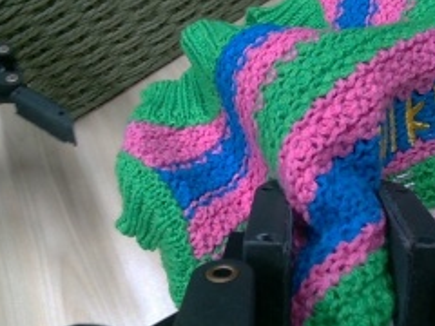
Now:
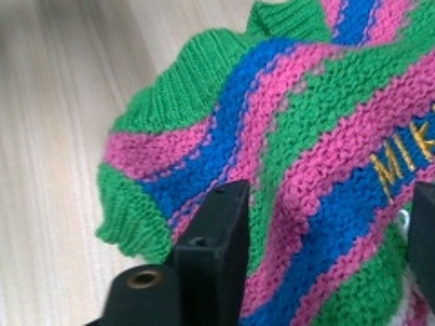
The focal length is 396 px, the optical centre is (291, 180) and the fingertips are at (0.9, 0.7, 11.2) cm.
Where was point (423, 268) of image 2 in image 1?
[228, 321]
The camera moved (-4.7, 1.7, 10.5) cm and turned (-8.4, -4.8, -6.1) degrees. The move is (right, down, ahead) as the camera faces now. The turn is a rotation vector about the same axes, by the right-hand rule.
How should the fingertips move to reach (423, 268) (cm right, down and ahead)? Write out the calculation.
Match in image 1: (228, 321)
Lens distortion: small
Corrected for the turn = (228, 321) rotated by (8.4, 4.8, 6.1) degrees = (253, 252)
Shift in x = 253 - 423 = -170 px
Pixels from centre = 253 - 291 = -38 px
Depth = (focal length * move right - pixels from centre * move ahead) / shift = (396 * (-4.7) - (-38) * 10.5) / (-170) = (-1861.2 - (-399)) / (-170) = -1462.2 / (-170) = 8.6 cm
Right of the camera = (x - centre x) * depth / focal length = (423 - 291) * 8.6 / 396 = 2.9 cm
Down from the camera = (y - centre y) * depth / focal length = (268 - 180) * 8.6 / 396 = 1.9 cm
Offset = (right, down, depth) - fingertips = (2.9, 1.9, 8.6) - (0.9, 0.7, 11.2) = (2.0, 1.2, -2.6) cm
Would the fingertips close on that exact spot? maybe
